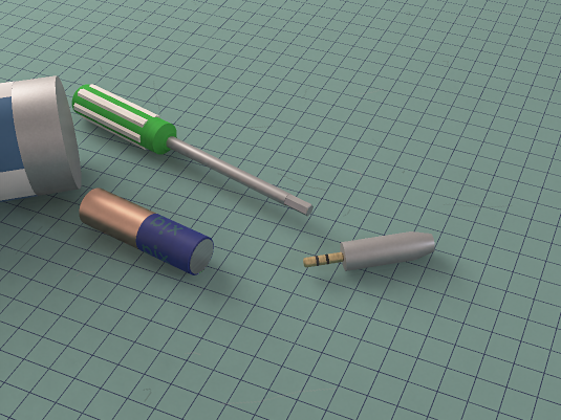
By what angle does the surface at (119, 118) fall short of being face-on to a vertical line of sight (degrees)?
53°
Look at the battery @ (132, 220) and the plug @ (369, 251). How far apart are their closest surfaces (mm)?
32 millimeters
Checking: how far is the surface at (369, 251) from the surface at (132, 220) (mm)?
83 millimeters
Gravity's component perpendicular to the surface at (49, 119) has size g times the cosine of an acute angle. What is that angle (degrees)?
39°
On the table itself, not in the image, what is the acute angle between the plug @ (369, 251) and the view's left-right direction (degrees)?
9°
